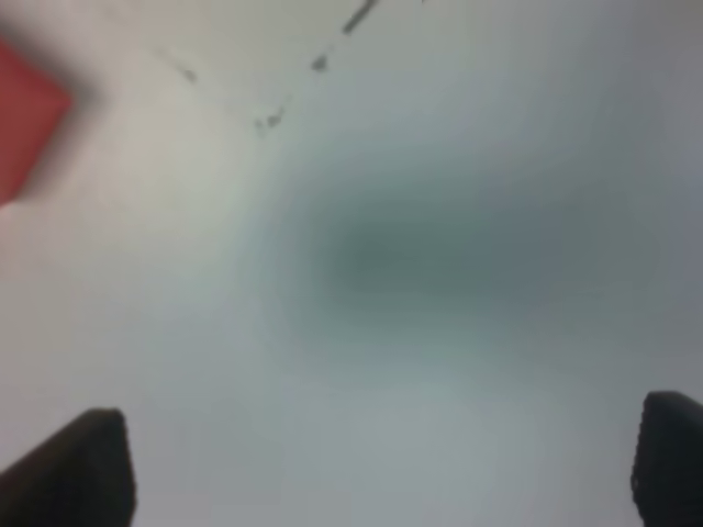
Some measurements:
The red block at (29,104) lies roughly 14.2 cm from the fingertips.
